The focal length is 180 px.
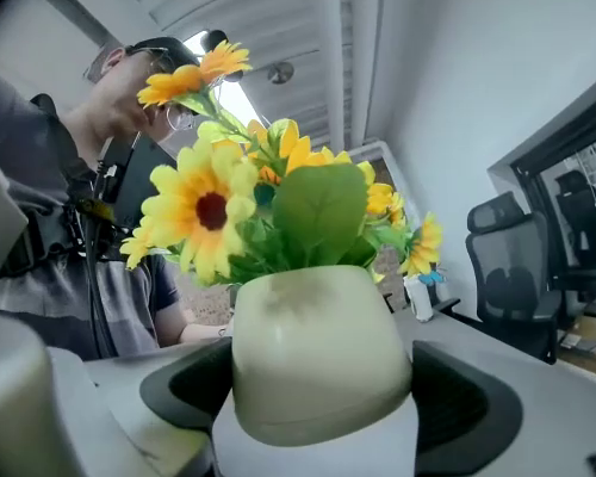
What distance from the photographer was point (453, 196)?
3.917ft

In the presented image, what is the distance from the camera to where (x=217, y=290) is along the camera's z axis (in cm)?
259.1

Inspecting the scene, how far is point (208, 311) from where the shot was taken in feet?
8.48

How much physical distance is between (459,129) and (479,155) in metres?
0.26

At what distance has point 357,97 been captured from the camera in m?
1.31

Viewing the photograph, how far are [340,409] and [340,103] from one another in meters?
1.80

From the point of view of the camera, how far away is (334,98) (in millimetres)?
1278

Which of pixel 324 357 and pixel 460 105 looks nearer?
pixel 324 357

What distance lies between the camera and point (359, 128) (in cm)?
166.3

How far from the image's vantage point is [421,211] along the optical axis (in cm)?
186.5

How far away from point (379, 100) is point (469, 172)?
124.8cm

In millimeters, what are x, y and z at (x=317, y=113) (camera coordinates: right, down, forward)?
(208, -1562, 2014)

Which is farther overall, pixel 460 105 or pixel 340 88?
pixel 340 88

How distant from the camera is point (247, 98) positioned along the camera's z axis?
1.11 metres

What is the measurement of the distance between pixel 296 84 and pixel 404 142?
1342mm

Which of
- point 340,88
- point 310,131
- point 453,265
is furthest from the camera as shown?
point 310,131

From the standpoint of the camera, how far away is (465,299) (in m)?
1.29

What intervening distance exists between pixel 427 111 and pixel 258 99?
1633mm

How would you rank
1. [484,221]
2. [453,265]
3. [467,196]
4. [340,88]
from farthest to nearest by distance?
[453,265], [340,88], [467,196], [484,221]

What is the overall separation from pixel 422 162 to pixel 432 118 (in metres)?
0.49

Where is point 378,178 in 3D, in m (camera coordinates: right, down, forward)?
(1.075, -0.838, 2.244)

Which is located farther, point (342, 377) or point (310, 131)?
point (310, 131)

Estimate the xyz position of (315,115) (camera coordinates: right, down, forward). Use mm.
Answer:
(180, -1554, 2031)
